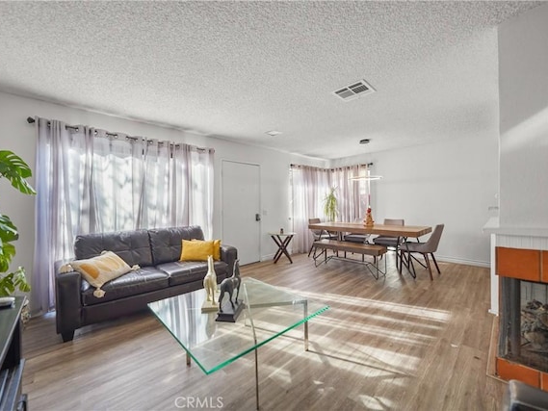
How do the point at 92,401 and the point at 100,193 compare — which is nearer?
the point at 92,401

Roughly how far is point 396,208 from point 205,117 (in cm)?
463

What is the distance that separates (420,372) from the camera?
70.5 inches

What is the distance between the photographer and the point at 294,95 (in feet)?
9.20

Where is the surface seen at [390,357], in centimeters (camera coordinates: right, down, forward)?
(91, 120, 196)

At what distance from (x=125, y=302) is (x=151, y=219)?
1400 millimetres

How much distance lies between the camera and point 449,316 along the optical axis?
2.68 m

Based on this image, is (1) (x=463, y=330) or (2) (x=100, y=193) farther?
(2) (x=100, y=193)

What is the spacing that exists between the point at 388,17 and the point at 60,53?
248 cm

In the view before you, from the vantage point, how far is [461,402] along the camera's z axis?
153cm

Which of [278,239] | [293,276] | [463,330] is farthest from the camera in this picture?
[278,239]

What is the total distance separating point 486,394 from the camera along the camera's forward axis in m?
1.61

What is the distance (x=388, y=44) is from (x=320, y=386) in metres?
2.55

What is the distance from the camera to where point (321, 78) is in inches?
95.3

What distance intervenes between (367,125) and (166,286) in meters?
3.68

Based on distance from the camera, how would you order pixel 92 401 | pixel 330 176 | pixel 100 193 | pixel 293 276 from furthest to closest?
pixel 330 176 > pixel 293 276 > pixel 100 193 > pixel 92 401

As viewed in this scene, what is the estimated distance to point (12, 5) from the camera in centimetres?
140

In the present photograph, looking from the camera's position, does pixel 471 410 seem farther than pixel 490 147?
No

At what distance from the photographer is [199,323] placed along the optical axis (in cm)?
169

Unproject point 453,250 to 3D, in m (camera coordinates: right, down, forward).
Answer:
(3.52, 0.90, 5.00)

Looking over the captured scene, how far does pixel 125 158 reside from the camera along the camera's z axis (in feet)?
10.8

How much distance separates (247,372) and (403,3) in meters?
2.66

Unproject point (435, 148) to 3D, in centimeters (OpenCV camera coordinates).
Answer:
(331, -117, 519)
